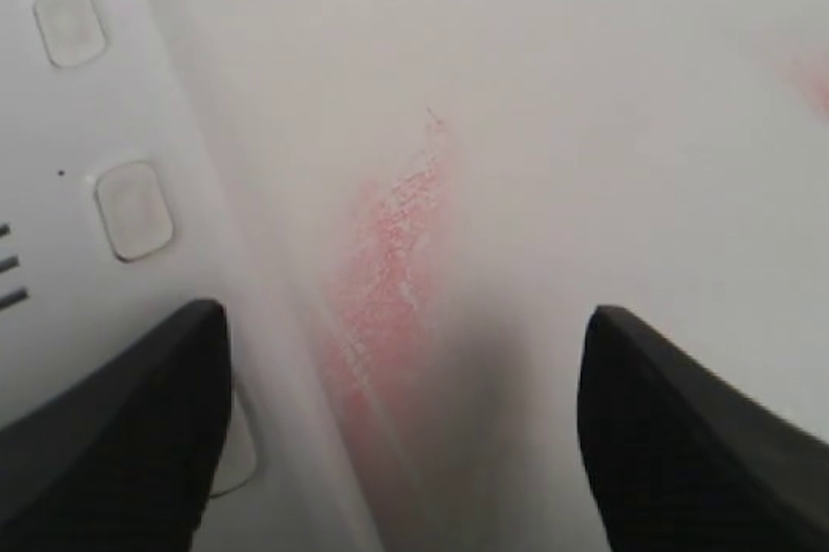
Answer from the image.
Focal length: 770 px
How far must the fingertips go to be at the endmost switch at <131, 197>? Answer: 62 millimeters
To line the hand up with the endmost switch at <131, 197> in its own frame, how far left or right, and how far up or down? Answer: 49 millimeters to the left, 23 millimeters up
